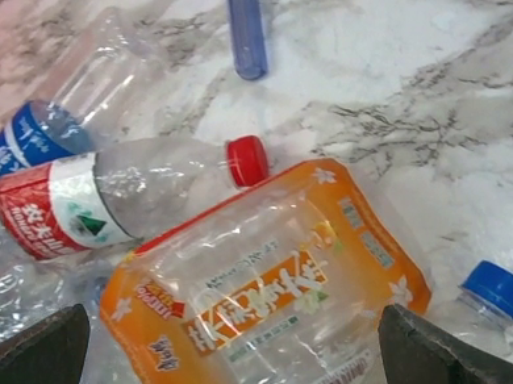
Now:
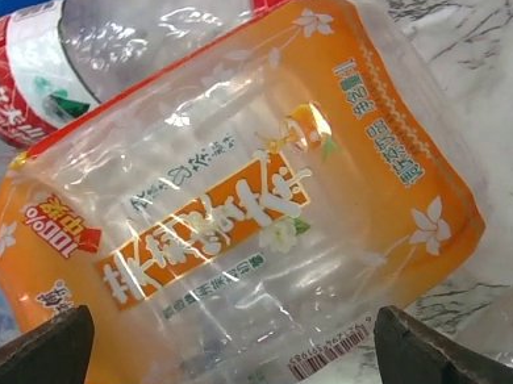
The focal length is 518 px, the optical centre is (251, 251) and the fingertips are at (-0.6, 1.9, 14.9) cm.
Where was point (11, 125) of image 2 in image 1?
[38, 239]
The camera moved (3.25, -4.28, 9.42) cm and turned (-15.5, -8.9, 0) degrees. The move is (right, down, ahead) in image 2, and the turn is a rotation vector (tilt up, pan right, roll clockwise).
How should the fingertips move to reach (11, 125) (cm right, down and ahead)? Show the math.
In image 1: (38, 239)
Lens distortion: small
With the camera's turn undone = (38, 239) rotated by (15.5, 8.9, 0) degrees = (121, 98)
Disparity in x = 121 - 11 = 110 px
Pixels from centre = 121 - 251 = -130 px
Depth = (focal length * move right - pixels from centre * move ahead) / disparity = (518 * 3.25 - (-130) * 9.42) / 110 = (1683.5 - (-1224.6)) / 110 = 2908.1 / 110 = 26.4 cm
Right of the camera ~ -12.4 cm
Down from the camera ~ -6.5 cm
Offset = (right, down, depth) - fingertips = (-12.4, -6.5, 26.4) - (-0.6, 1.9, 14.9) = (-11.8, -8.4, 11.5) cm
Between the fingers? no
